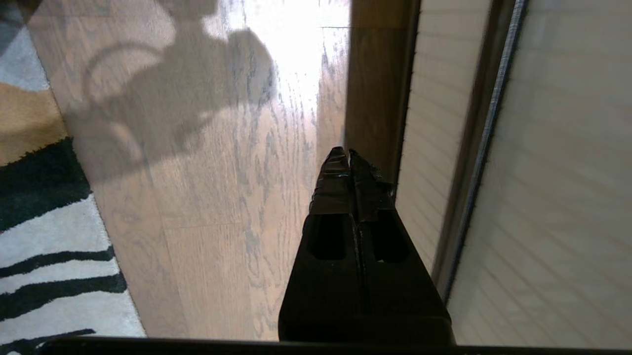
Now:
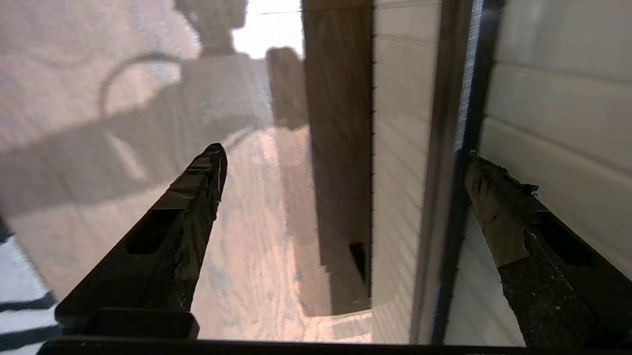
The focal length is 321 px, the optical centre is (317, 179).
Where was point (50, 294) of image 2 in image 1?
[112, 247]
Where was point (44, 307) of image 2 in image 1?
[104, 259]
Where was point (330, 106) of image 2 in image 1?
[363, 104]
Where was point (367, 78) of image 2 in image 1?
[394, 84]
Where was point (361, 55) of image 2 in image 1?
[391, 65]
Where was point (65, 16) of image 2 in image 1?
[170, 17]
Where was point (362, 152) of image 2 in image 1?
[384, 143]
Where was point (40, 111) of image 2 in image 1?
[135, 91]
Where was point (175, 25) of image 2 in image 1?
[252, 31]
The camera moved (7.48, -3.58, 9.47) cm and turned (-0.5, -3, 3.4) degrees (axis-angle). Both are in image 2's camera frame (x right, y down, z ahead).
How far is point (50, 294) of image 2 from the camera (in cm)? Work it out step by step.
Match in image 1: (112, 247)
Lens distortion: small
Corrected for the turn = (112, 247) rotated by (0.5, 3, -3.4) degrees = (139, 253)
Shift in x = 139 - 50 = 89 px
Pixels from centre = 139 - 317 = -178 px
Depth = (focal length * move right - pixels from centre * move ahead) / shift = (321 * 7.48 - (-178) * 9.47) / 89 = (2401.08 - (-1685.66)) / 89 = 4086.74 / 89 = 45.9 cm
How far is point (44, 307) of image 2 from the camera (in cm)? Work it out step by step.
Match in image 1: (104, 259)
Lens distortion: small
Corrected for the turn = (104, 259) rotated by (0.5, 3, -3.4) degrees = (133, 265)
Shift in x = 133 - 44 = 89 px
Pixels from centre = 133 - 317 = -184 px
Depth = (focal length * move right - pixels from centre * move ahead) / shift = (321 * 7.48 - (-184) * 9.47) / 89 = (2401.08 - (-1742.48)) / 89 = 4143.56 / 89 = 46.6 cm
